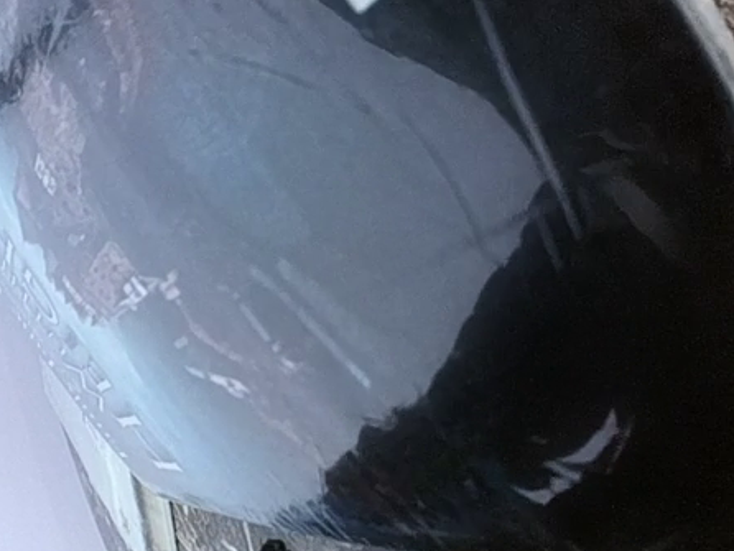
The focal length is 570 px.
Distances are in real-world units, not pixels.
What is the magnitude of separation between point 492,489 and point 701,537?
0.03 m

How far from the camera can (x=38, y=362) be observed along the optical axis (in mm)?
534

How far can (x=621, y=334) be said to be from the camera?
53mm

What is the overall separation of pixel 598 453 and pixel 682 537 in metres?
0.02

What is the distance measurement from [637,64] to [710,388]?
3.3cm

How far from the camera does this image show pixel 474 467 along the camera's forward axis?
0.07 m

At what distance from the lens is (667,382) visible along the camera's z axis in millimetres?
52

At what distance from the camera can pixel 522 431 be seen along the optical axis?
0.06 metres

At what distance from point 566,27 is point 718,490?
0.05 metres

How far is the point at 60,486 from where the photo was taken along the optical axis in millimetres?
481

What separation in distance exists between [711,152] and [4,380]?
2.068 ft

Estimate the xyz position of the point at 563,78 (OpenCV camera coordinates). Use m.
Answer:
(0.019, -0.019, 0.050)

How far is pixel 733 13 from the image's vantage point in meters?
0.05

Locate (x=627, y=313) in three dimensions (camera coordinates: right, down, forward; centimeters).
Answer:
(2.6, 0.4, 5.2)

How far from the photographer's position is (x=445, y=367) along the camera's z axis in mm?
67

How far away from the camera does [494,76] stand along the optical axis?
2.11 inches

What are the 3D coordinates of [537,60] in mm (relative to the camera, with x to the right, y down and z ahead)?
(17, -21, 51)
